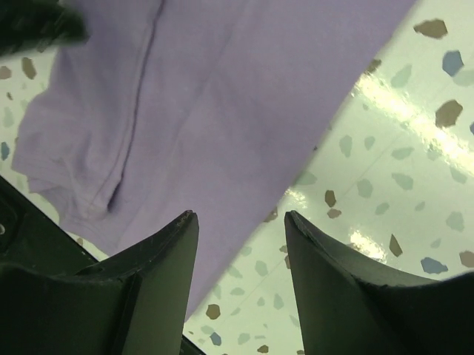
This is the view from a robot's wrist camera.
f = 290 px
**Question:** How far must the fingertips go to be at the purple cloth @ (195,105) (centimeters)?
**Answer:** 13.0 cm

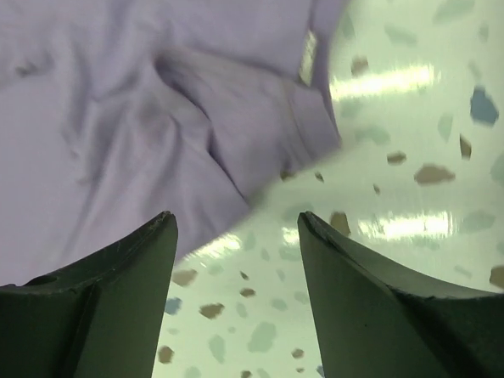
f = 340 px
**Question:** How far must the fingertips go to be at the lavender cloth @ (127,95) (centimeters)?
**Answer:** 12.9 cm

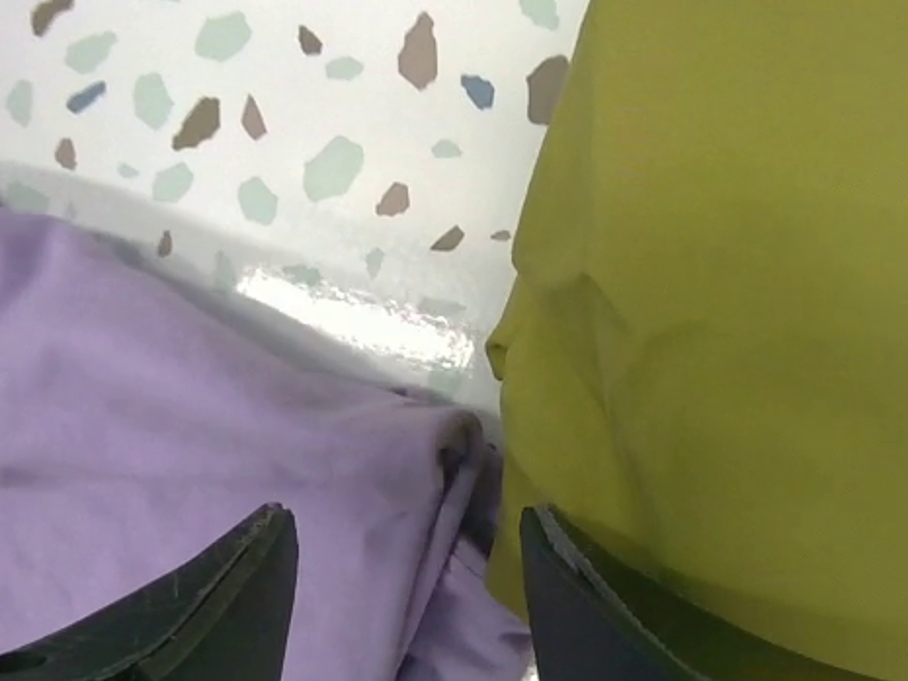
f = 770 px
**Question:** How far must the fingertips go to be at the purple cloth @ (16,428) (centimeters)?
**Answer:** 15.8 cm

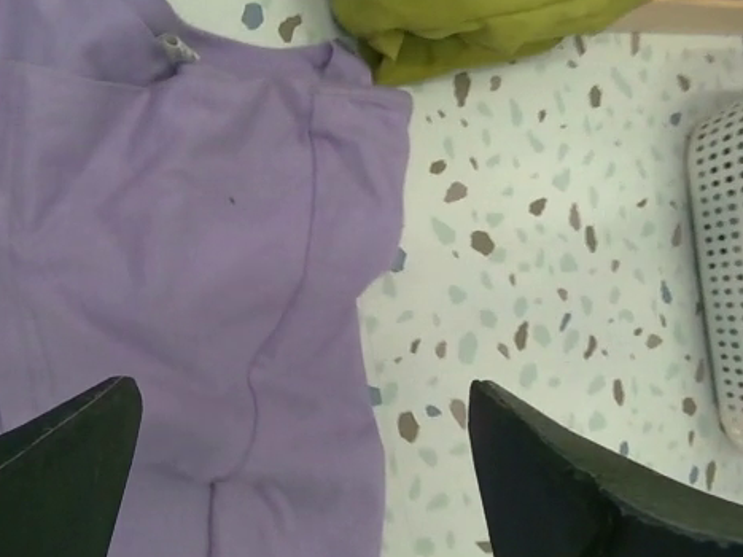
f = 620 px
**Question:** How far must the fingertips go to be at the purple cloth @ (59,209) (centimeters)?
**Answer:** 18.0 cm

